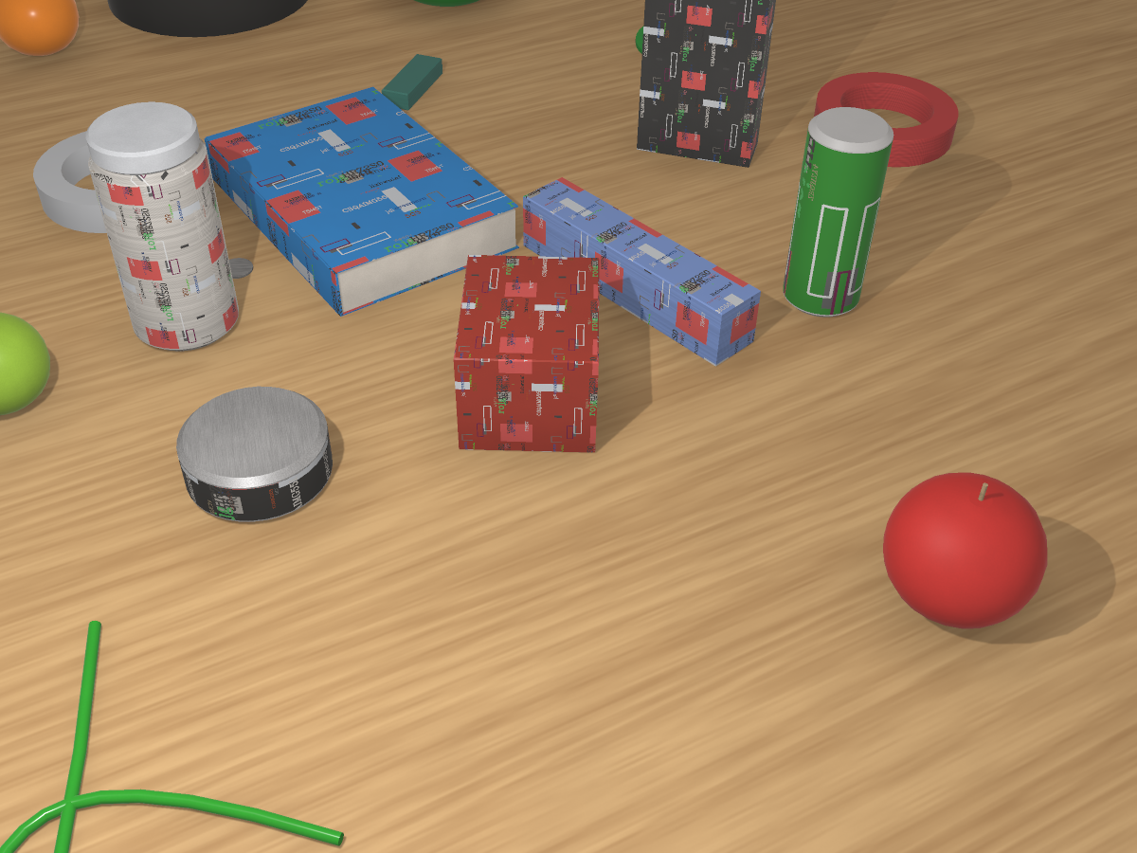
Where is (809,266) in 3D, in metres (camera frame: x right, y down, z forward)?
(0.160, -0.106, 0.843)

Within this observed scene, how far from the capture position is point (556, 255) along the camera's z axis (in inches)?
35.47

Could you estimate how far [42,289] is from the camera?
0.880 metres

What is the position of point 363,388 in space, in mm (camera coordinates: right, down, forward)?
(-130, -24, 808)

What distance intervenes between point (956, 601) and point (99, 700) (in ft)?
1.405

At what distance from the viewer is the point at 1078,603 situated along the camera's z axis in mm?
686

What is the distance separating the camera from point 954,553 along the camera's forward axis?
0.625 meters

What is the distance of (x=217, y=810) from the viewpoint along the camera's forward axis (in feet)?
1.908

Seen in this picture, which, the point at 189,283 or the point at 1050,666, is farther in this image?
the point at 189,283

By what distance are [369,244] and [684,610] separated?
35.0cm

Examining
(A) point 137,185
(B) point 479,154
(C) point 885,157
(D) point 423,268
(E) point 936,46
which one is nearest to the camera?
(A) point 137,185

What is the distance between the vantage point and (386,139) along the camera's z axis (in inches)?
38.01

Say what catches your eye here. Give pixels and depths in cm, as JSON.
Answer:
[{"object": "block", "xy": [413, 81], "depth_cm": 107.8}]

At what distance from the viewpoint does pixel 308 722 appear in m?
0.623

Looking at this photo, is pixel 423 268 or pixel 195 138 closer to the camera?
pixel 195 138

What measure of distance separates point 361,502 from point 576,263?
7.82 inches

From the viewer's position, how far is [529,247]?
922 millimetres

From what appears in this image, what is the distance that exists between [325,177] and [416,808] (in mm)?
502
